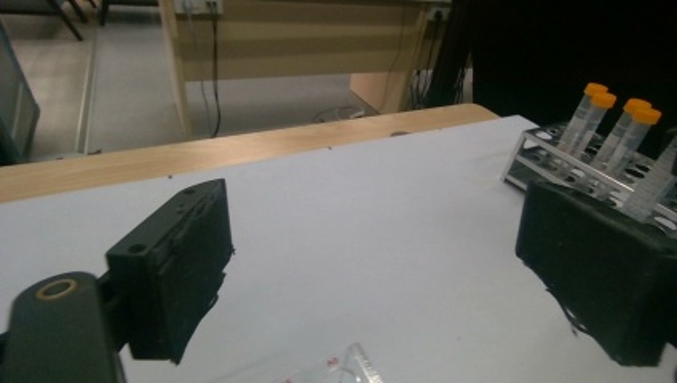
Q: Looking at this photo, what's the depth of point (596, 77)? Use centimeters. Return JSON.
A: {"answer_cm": 101.5}
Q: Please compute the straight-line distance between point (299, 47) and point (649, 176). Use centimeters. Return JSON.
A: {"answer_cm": 148.9}
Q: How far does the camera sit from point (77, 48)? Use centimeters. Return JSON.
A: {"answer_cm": 253.8}
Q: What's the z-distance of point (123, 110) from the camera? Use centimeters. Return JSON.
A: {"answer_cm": 188.0}
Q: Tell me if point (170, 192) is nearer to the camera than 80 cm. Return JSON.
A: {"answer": true}
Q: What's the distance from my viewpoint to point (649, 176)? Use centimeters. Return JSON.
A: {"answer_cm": 24.8}
